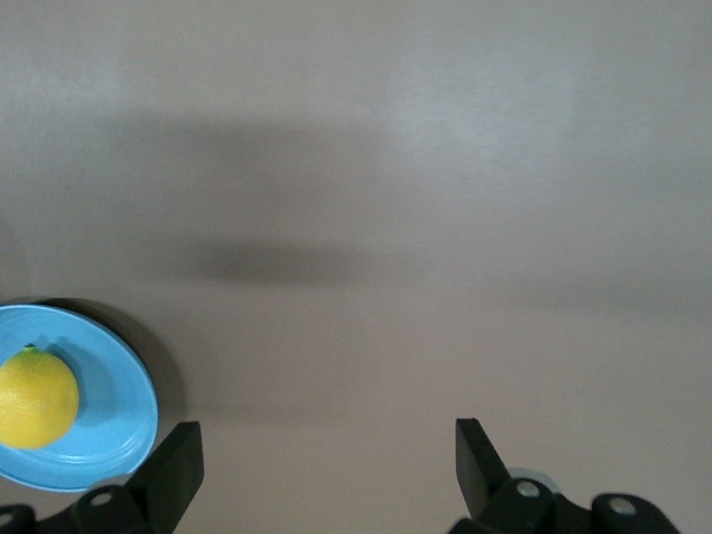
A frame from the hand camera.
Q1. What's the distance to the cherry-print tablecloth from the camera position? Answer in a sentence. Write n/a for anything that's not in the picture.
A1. n/a

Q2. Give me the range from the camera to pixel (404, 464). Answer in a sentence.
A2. The camera is separated from pixel (404, 464) by 43.3 cm.

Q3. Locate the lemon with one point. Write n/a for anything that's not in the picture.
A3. (37, 397)

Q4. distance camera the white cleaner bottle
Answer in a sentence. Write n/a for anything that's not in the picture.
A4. n/a

